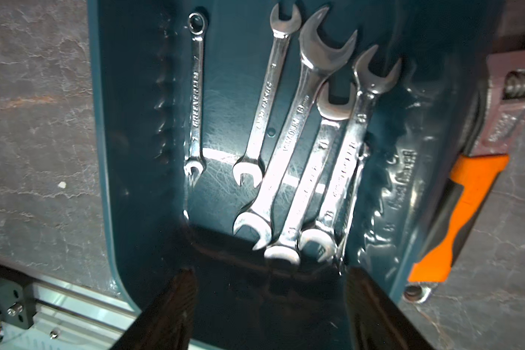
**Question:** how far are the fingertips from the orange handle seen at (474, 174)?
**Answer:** 14.4 centimetres

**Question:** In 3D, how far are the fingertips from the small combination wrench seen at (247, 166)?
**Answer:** 10.3 centimetres

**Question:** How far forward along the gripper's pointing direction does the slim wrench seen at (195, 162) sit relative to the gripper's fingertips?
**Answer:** 10.8 centimetres

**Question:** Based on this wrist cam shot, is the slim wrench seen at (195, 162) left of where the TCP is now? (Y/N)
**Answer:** Y

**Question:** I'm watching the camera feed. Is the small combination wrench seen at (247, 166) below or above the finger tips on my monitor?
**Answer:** above

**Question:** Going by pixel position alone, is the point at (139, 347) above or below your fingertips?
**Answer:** below

